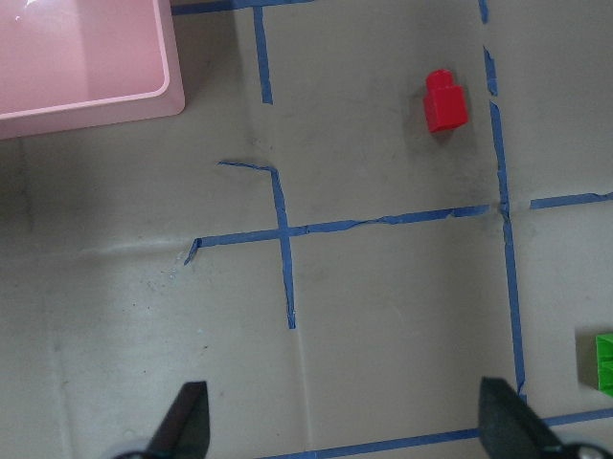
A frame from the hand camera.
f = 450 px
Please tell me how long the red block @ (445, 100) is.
0.061 m

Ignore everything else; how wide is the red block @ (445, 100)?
0.039 m

